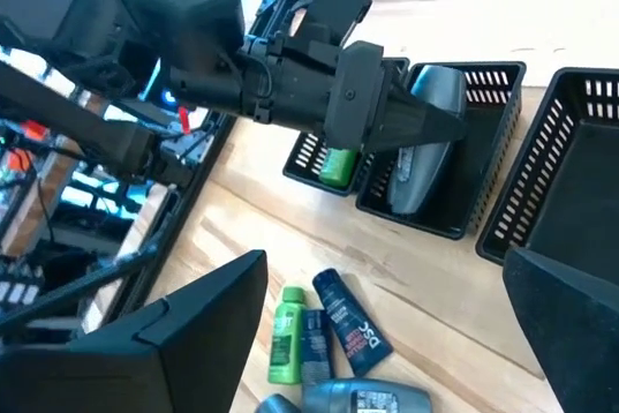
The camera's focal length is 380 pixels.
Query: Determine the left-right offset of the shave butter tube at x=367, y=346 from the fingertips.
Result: 0.3 centimetres left.
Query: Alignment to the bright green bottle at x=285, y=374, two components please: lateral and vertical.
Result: 8.4 centimetres left, 23.1 centimetres down.
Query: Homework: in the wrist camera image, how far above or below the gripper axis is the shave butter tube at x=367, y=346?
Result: 18.8 centimetres down.
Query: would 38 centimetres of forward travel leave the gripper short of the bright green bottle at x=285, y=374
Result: No.
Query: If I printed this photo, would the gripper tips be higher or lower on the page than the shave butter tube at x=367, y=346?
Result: Higher.
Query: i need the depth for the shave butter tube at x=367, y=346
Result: 34.8 centimetres.
